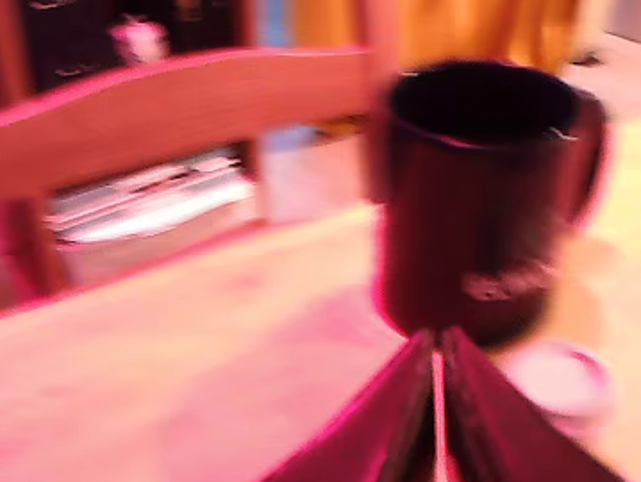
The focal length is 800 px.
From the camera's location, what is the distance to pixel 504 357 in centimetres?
32.5

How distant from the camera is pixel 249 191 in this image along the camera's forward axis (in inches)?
58.62

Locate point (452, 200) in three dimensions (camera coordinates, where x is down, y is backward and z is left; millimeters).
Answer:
(-14, -289, -48)

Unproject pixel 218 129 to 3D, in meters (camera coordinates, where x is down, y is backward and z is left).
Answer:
(-0.076, -0.551, 0.069)

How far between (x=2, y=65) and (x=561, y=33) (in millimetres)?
1544

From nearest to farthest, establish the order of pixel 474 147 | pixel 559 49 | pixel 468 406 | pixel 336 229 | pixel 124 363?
1. pixel 468 406
2. pixel 474 147
3. pixel 124 363
4. pixel 336 229
5. pixel 559 49

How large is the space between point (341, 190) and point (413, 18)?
508 millimetres

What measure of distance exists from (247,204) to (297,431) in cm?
120.8

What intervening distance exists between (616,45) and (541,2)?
62.9 cm

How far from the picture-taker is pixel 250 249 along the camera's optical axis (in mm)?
390

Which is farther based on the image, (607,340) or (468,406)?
(607,340)

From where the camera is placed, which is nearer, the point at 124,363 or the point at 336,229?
the point at 124,363

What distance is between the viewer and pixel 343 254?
0.386 metres

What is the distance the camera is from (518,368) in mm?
261

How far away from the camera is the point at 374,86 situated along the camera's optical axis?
589mm

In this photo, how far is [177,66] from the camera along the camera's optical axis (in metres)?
0.522

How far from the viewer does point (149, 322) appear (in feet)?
1.148
